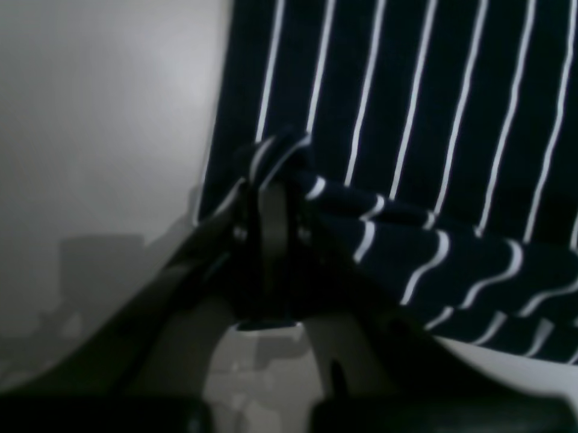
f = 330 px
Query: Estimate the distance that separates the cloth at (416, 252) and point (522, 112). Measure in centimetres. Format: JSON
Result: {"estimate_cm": 9.1}
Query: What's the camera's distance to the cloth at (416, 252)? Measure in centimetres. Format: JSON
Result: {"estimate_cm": 16.7}
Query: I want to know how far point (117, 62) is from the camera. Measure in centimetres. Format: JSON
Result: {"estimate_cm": 16.2}
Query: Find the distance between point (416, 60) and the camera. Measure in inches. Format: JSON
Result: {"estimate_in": 6.4}
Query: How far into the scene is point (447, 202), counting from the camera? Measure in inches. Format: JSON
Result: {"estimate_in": 6.8}
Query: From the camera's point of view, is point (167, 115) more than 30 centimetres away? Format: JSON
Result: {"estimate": false}
